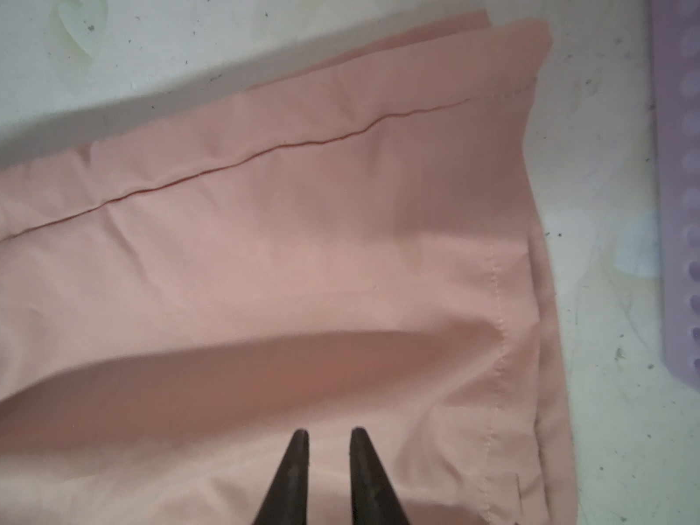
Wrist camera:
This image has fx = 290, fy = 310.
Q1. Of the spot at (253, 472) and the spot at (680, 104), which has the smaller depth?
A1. spot at (680, 104)

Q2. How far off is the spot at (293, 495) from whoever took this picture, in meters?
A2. 0.063

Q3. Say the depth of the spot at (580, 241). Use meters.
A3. 0.165

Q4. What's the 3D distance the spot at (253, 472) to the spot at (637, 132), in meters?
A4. 0.270

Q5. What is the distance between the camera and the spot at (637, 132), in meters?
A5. 0.157

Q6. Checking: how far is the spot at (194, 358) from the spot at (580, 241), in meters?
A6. 0.222

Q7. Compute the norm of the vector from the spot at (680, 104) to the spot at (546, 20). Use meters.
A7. 0.066

